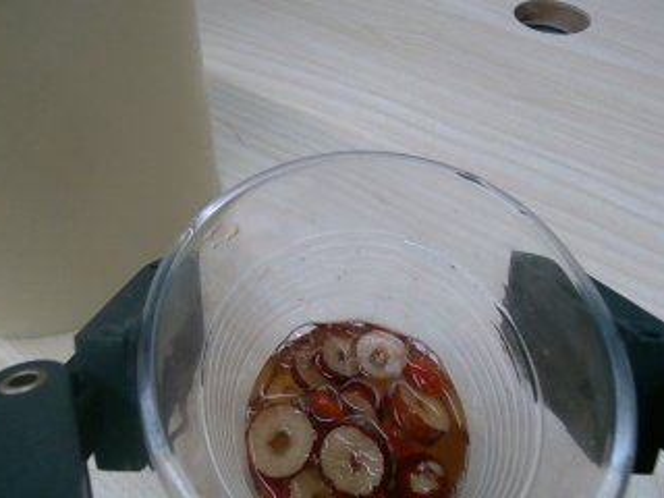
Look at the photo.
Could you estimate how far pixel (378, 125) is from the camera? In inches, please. About 9.4 in
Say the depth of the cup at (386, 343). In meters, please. About 0.095 m
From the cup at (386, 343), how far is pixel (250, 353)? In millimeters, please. About 35 mm
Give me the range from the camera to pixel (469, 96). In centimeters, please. About 25.5 cm
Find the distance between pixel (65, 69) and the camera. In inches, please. About 4.2 in
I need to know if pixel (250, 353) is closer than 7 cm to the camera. No
